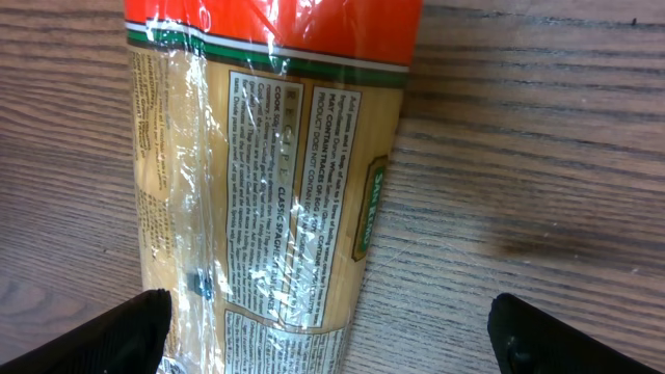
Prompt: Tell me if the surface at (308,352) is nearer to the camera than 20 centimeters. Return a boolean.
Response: True

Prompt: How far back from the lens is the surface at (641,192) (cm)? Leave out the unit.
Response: 9.2

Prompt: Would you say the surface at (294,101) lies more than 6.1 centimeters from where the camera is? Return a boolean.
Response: True

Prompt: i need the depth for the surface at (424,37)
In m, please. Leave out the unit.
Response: 0.097

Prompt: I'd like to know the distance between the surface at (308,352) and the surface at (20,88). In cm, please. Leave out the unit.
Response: 17.2

